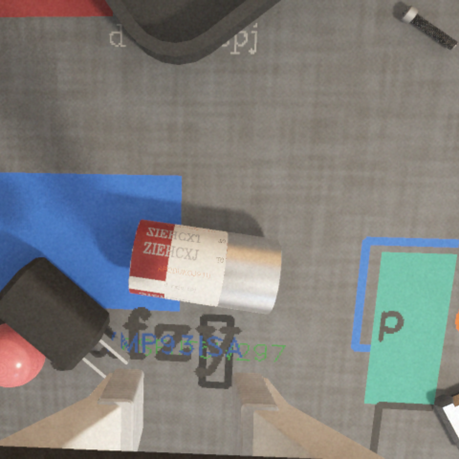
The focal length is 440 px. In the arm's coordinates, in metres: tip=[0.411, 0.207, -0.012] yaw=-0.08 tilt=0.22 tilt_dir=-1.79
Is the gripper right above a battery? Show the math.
Battery: pixel (206, 267)
Going straight down, the gripper lands at: (194, 298)
Gap right in the image ~ 0.005 m
Gap up in the image ~ 0.026 m
Image right, in the arm's axes = (cos(yaw), sin(yaw)) = (cos(-0.08), sin(-0.08)) = (0.997, -0.080)
Image up, in the arm's axes = (-sin(yaw), cos(yaw)) = (0.080, 0.997)
Move = gap right * image right + gap up * image up = 0.005 * (0.997, -0.080) + 0.026 * (0.080, 0.997) = (0.007, 0.026) m
Goal = tip + move = (0.411, 0.207) + (0.007, 0.026) = (0.418, 0.233) m
Distance to move = sqrt(0.007**2 + 0.026**2) = 0.027 m
Lined up (within 0.02 m)? 0.027 >= 0.02, so no
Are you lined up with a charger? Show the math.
Charger: pixel (55, 316)
Going straight down, the gripper lands at: (194, 298)
Gap right in the image ~ -0.060 m
Gap up in the image ~ 0.000 m
Image right, in the arm's axes = (cos(yaw), sin(yaw)) = (cos(-0.08), sin(-0.08)) = (0.997, -0.080)
Image up, in the arm's axes = (-sin(yaw), cos(yaw)) = (0.080, 0.997)
Move = gap right * image right + gap up * image up = -0.060 * (0.997, -0.080) + 0.000 * (0.080, 0.997) = (-0.060, 0.005) m
Goal = tip + move = (0.411, 0.207) + (-0.060, 0.005) = (0.351, 0.212) m
Distance to move = sqrt((-0.060)**2 + 0.005**2) = 0.060 m
Lined up (within 0.02 m)? 0.060 >= 0.02, so no
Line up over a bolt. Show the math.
Bolt: pixel (427, 28)
Going straight down, the gripper lands at: (194, 298)
Gap right in the image ~ 0.093 m
Gap up in the image ~ 0.122 m
Image right, in the arm's axes = (cos(yaw), sin(yaw)) = (cos(-0.08), sin(-0.08)) = (0.997, -0.080)
Image up, in the arm's axes = (-sin(yaw), cos(yaw)) = (0.080, 0.997)
Move = gap right * image right + gap up * image up = 0.093 * (0.997, -0.080) + 0.122 * (0.080, 0.997) = (0.102, 0.114) m
Goal = tip + move = (0.411, 0.207) + (0.102, 0.114) = (0.513, 0.321) m
Distance to move = sqrt(0.102**2 + 0.114**2) = 0.153 m
Lined up before the move (within 0.02 m)? 0.153 >= 0.02, so no
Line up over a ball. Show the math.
Ball: pixel (9, 358)
Going straight down, the gripper lands at: (194, 298)
Gap right in the image ~ -0.082 m
Gap up in the image ~ -0.020 m
Image right, in the arm's axes = (cos(yaw), sin(yaw)) = (cos(-0.08), sin(-0.08)) = (0.997, -0.080)
Image up, in the arm's axes = (-sin(yaw), cos(yaw)) = (0.080, 0.997)
Move = gap right * image right + gap up * image up = -0.082 * (0.997, -0.080) + (-0.020) * (0.080, 0.997) = (-0.083, -0.013) m
Goal = tip + move = (0.411, 0.207) + (-0.083, -0.013) = (0.328, 0.194) m
Distance to move = sqrt((-0.083)**2 + (-0.013)**2) = 0.084 m
Lined up before the move (within 0.02 m)? 0.084 >= 0.02, so no
